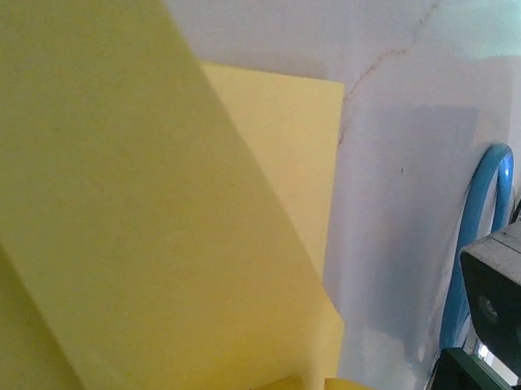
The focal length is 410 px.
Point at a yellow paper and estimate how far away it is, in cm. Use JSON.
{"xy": [147, 237], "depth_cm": 5.9}
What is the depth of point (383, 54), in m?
0.11
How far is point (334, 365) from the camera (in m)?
0.12
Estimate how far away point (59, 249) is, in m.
0.05
